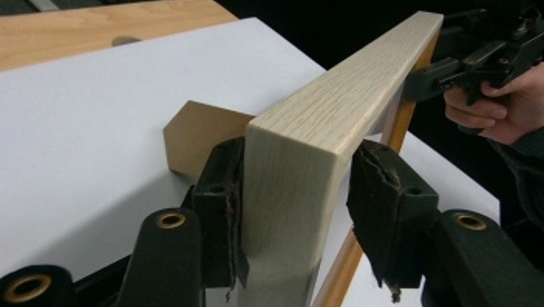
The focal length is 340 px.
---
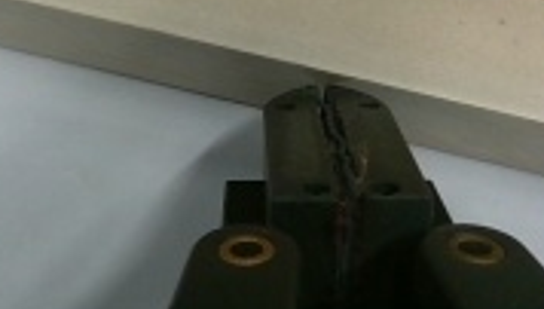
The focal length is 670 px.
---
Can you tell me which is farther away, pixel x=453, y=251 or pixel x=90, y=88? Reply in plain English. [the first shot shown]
That's pixel x=90, y=88.
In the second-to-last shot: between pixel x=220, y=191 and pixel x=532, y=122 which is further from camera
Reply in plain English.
Pixel x=532, y=122 is farther.
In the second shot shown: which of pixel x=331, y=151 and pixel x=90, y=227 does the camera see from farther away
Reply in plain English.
Pixel x=90, y=227, I'd say.
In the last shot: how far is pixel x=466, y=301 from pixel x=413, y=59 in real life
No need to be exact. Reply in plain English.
The distance is about 6 cm.
